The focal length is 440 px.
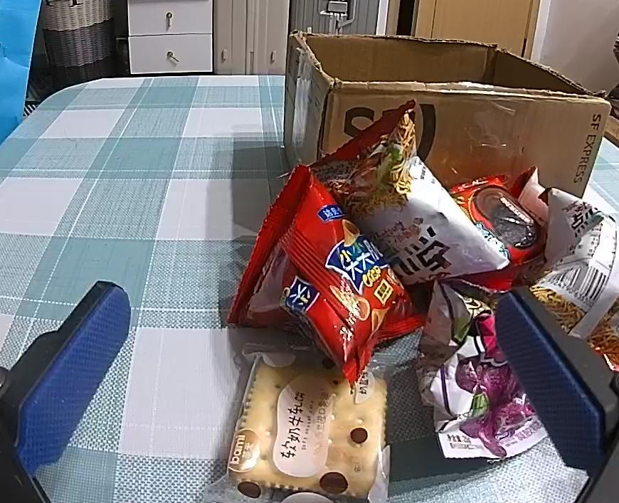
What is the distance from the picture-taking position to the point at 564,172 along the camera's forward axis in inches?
10.52

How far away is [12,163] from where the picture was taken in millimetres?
338

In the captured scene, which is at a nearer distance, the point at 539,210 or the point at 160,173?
the point at 539,210

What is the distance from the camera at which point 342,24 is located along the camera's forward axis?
1635mm

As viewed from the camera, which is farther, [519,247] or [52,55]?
[52,55]

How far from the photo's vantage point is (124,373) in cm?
20.0

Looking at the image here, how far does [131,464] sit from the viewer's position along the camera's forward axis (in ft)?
0.536

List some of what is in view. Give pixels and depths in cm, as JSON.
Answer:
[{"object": "open cardboard box", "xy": [439, 102], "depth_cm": 21.8}, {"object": "cracker packet", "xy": [311, 426], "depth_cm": 16.8}, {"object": "red chip bag", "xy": [332, 277], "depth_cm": 18.0}]

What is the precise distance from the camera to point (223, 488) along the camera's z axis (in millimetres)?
161

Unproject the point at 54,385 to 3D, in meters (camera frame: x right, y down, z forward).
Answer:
(-0.049, 0.029, 0.073)

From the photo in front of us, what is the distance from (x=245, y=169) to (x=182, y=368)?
0.662ft

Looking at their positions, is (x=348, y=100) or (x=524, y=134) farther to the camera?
(x=524, y=134)

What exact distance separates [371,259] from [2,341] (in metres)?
0.202

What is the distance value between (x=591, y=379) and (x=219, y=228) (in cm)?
26.0

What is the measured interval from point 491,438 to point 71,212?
0.996ft

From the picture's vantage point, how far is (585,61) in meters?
2.060

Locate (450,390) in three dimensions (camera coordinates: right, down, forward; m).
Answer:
(0.052, 0.054, 0.153)

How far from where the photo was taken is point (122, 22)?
1631 mm
